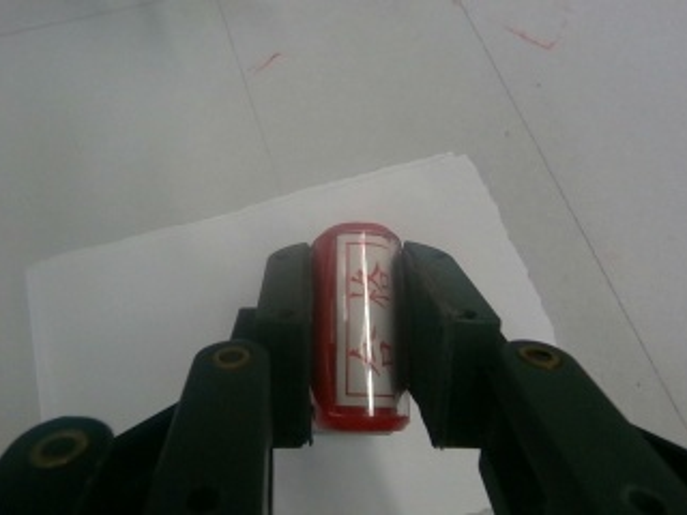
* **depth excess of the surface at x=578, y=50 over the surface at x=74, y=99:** 2.6 cm
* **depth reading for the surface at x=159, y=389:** 13.0 cm
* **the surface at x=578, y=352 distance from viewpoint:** 14.6 cm
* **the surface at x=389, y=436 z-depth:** 13.2 cm
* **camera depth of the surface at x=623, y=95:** 17.9 cm
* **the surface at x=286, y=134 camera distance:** 16.2 cm
